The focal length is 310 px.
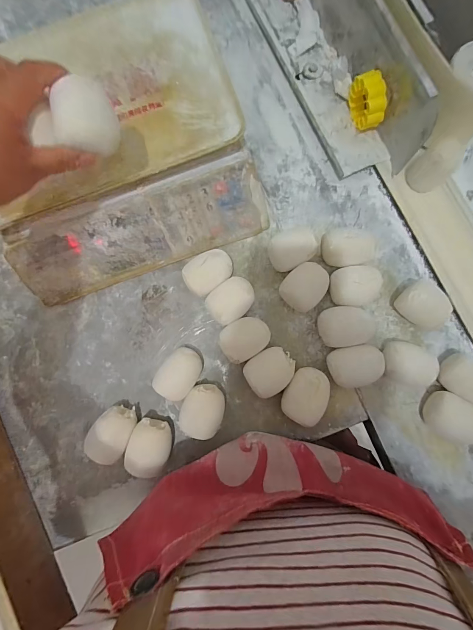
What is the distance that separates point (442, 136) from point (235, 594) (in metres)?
0.51

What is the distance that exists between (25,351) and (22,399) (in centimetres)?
6.6

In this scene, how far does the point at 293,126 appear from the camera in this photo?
1.491 ft

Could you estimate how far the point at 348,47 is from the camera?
1.415ft

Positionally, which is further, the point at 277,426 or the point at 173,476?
the point at 277,426

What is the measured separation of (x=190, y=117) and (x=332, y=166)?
0.21 metres

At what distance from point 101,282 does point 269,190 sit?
0.27 metres

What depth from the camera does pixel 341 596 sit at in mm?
199

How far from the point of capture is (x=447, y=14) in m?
0.39

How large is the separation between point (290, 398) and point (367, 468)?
113mm

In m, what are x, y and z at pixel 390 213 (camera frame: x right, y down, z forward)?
(0.218, -0.143, 0.430)

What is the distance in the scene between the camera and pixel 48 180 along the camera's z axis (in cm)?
35.5

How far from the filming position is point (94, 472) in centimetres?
39.9

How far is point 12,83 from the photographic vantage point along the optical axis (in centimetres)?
23.8

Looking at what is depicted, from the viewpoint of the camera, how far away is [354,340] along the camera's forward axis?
1.234ft

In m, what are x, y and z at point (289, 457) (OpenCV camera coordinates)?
(0.060, 0.160, 0.343)

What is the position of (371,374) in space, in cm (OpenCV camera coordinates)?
(16.4, 7.3, 37.3)

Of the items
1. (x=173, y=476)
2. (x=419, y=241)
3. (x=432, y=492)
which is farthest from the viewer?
(x=419, y=241)

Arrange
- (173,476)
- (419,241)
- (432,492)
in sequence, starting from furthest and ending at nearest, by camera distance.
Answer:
(419,241)
(432,492)
(173,476)

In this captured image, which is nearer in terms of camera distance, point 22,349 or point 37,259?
point 37,259

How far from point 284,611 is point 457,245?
1.468 feet

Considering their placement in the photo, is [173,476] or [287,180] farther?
[287,180]

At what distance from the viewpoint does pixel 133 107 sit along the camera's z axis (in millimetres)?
362
